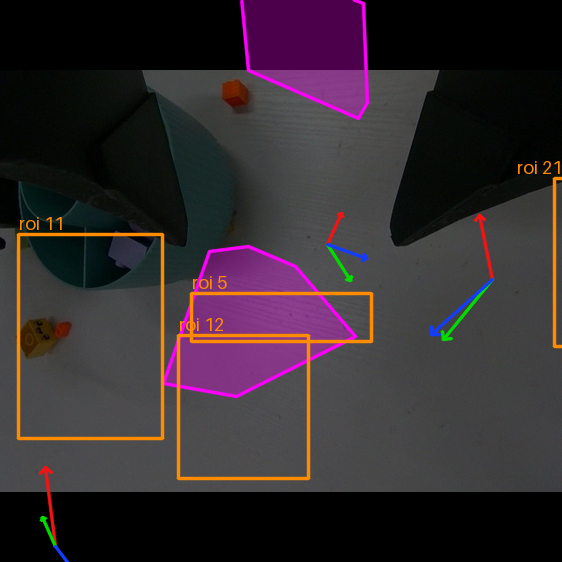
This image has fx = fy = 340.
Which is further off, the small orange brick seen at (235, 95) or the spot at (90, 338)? The spot at (90, 338).
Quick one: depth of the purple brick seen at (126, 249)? 23.0 centimetres.
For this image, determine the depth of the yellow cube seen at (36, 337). 36.8 centimetres.
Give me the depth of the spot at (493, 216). 21.8 centimetres.
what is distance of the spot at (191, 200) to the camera 21.7 centimetres.
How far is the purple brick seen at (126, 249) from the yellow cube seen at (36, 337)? 22.8 centimetres.
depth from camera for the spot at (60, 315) 38.5 centimetres.
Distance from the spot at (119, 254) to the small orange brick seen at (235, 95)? 15.6 centimetres.
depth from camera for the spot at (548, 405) 20.8 centimetres.
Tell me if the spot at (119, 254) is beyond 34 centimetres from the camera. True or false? False.
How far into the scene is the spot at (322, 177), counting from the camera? 26.2 centimetres.
